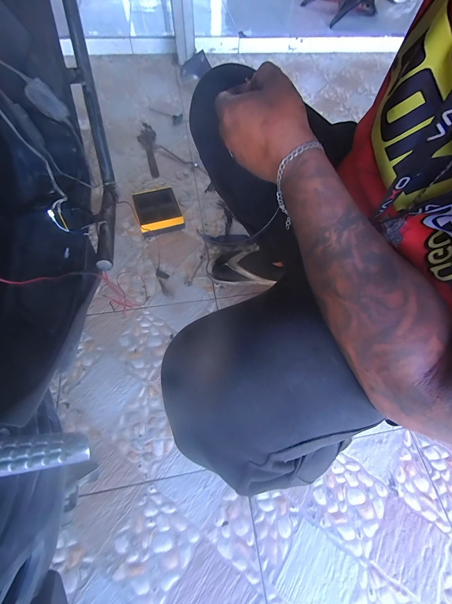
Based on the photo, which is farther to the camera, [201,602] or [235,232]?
[235,232]

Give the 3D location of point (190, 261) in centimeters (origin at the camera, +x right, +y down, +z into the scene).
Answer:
(-10.8, -12.5, 73.6)

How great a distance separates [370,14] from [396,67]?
2.081 m

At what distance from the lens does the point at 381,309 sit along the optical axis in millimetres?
174

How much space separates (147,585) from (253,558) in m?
0.192

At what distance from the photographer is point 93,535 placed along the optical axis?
1.485 ft

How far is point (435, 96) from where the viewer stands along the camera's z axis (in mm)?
174

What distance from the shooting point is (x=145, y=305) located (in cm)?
66.7

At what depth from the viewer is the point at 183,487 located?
19.30 inches

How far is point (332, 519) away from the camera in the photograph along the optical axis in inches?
18.71

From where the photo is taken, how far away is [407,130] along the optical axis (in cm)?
19.2

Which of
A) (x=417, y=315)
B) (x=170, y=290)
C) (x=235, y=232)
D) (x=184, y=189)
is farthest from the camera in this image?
(x=184, y=189)

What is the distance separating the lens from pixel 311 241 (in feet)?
0.701

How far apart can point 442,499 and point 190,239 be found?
2.893 feet

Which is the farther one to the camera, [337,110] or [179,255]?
[337,110]

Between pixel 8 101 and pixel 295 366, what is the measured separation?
63.0 centimetres

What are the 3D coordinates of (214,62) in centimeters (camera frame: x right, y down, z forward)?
(-6.4, -134.0, 134.9)

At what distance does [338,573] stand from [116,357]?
0.616 m

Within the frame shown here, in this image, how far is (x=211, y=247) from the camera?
768 millimetres

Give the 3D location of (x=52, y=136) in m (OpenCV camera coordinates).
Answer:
(-0.345, -0.329, 0.478)

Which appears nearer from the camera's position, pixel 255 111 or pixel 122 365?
pixel 255 111

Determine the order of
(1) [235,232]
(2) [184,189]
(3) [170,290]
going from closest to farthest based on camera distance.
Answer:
(3) [170,290]
(1) [235,232]
(2) [184,189]

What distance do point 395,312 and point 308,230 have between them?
0.097 m
